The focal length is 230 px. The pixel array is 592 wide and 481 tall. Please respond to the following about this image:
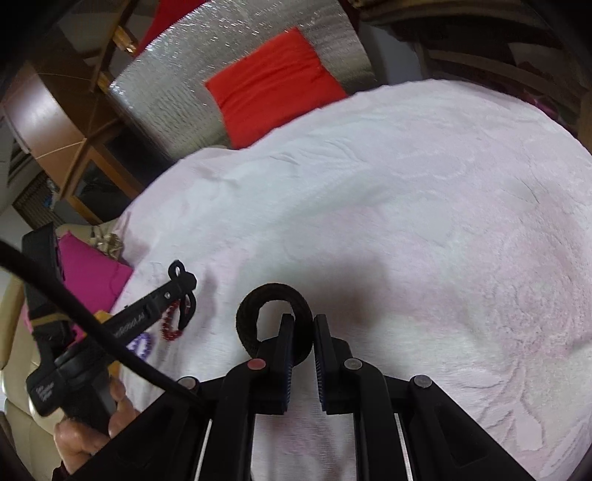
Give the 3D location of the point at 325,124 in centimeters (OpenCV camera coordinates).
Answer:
(4.9, -26.3, 38.3)

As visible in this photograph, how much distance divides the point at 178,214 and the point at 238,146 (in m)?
0.312

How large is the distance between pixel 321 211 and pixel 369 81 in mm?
836

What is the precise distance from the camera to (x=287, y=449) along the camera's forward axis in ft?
0.387

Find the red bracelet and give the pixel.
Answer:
[167, 326]

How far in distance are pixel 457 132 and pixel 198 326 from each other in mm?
399

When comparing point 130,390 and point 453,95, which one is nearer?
point 130,390

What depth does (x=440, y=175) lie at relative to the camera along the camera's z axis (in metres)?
0.183

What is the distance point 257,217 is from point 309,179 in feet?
0.269

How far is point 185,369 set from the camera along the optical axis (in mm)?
208

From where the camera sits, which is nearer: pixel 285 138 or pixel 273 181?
pixel 273 181

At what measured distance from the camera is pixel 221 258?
0.267 metres

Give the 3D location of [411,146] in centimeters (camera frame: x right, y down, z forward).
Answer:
(13.6, -13.9, 22.8)

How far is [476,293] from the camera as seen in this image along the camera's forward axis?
11.8 cm

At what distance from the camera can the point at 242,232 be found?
27.8cm

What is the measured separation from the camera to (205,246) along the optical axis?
0.314 metres

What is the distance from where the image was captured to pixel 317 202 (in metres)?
0.238

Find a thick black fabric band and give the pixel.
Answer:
(255, 315)

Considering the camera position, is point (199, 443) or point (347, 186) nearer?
point (199, 443)
